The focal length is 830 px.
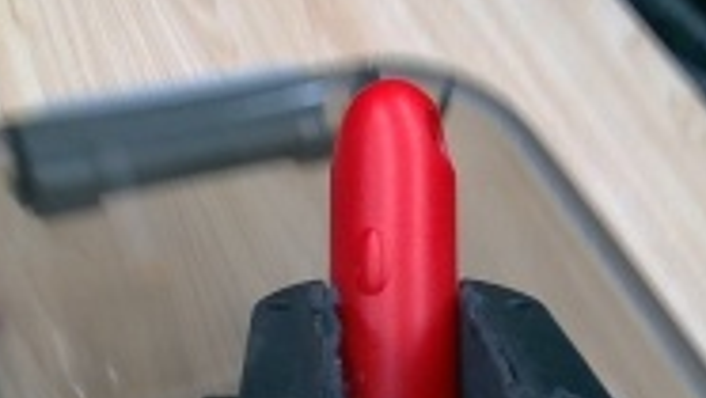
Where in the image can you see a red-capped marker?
[392, 282]

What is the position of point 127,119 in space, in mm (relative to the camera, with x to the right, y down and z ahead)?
(-54, -19, 199)

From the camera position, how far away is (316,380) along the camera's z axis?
0.260 ft

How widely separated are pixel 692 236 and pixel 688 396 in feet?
0.76

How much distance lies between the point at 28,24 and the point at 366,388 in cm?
35.0

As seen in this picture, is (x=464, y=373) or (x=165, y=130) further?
(x=165, y=130)

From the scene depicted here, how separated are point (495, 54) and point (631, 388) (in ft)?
0.93

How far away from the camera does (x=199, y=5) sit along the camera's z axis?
1.408 feet

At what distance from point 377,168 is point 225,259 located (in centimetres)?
14.2

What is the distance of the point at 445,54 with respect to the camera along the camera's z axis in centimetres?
44.7

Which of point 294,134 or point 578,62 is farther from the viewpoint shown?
point 578,62

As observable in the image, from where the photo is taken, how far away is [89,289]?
236 millimetres

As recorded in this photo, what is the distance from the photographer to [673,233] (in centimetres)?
40.0

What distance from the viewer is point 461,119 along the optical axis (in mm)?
232

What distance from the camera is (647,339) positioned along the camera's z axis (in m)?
0.20

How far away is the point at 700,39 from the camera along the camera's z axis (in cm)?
164.2

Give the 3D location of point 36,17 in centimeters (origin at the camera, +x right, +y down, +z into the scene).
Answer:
(-15.1, -8.6, 39.9)
